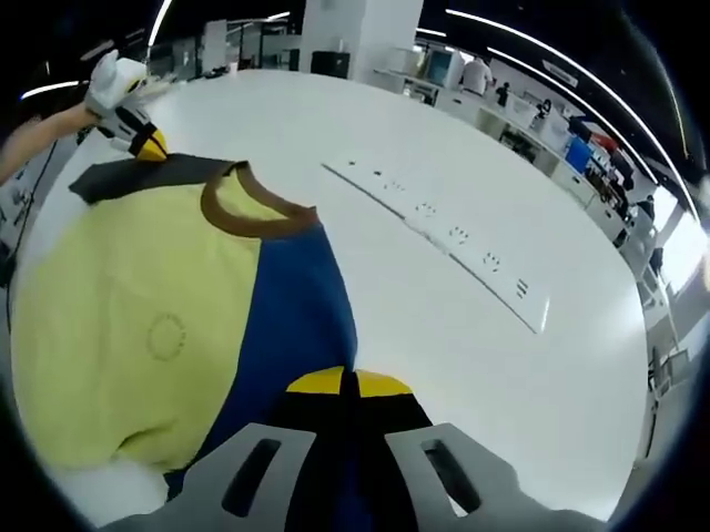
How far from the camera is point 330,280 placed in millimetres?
155

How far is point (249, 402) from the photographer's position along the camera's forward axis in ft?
0.33

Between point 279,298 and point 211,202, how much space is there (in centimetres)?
13.0

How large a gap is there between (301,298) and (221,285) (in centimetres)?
5.7

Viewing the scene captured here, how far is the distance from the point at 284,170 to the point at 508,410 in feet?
1.01

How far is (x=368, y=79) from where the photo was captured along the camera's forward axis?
202.4cm

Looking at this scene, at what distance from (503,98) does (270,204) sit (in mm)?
6163

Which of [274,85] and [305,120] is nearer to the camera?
[305,120]

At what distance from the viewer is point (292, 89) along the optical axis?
54.4 cm

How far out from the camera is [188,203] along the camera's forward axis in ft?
0.61

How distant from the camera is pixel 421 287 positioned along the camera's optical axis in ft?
0.55

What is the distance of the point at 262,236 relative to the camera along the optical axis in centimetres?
17.2

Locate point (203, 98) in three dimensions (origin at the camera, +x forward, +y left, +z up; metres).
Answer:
(0.503, 0.483, 0.557)

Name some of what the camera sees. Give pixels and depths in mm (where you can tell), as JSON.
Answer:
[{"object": "black sleeve", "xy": [128, 175]}, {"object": "table", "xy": [466, 355], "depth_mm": 139}, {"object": "blue sleeve", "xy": [300, 299], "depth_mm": 144}]

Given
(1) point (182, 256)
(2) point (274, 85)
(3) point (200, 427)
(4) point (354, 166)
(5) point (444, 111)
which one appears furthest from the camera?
(5) point (444, 111)

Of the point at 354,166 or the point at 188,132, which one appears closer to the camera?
the point at 354,166

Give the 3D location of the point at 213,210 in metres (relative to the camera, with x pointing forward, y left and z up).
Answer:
(0.184, 0.125, 0.053)

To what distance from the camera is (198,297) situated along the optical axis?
13.3cm
